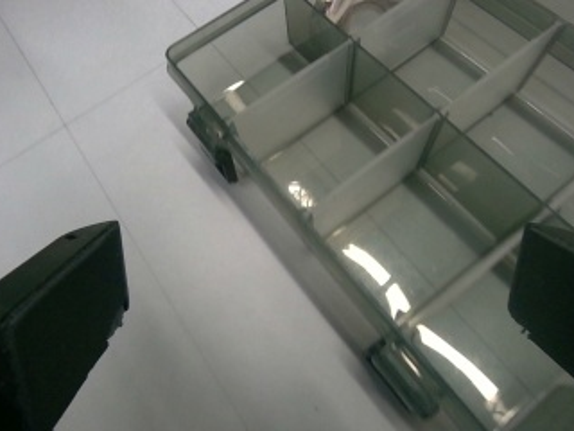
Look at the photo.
Input: Need depth of pixel (216, 121) from the camera.
Output: 15.5 cm
Input: Please tell me the depth of pixel (447, 352) as seen from the camera.
Output: 15.1 cm
Input: Find the distance between pixel (76, 381) and pixel (67, 363).
Output: 0.5 cm
Input: At what distance from the camera does pixel (551, 275) appear?
Output: 7.9 cm
Input: Would pixel (287, 212) be farther from the viewpoint than pixel (119, 97)? Write 1 for yes and 0 for no.
Output: 0
Input: Is distance camera to pixel (76, 381) smaller than 20 cm? Write 1 for yes and 0 for no.
Output: 1
